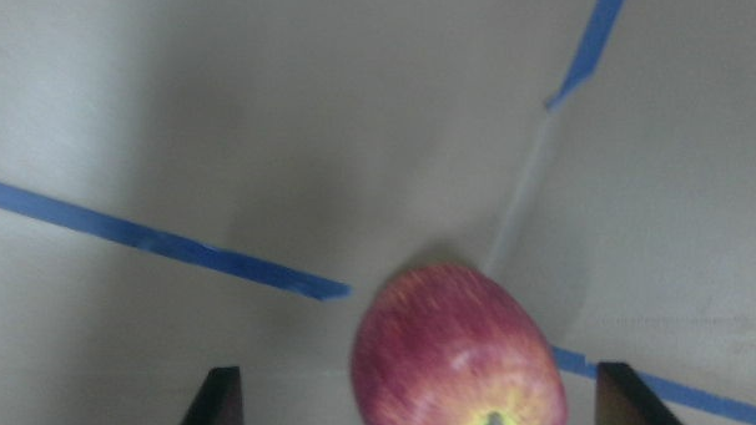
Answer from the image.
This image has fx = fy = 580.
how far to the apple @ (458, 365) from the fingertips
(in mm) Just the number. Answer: 38
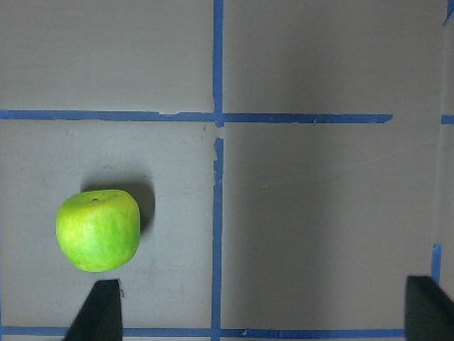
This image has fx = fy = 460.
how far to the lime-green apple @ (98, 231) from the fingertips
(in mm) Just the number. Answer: 307
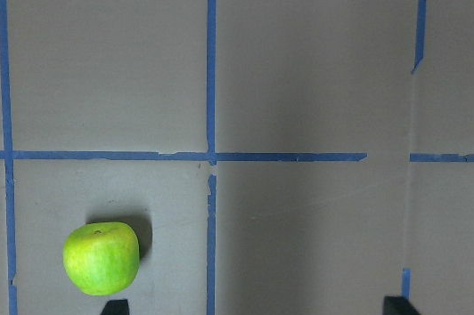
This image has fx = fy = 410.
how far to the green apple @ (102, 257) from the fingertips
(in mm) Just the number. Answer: 309
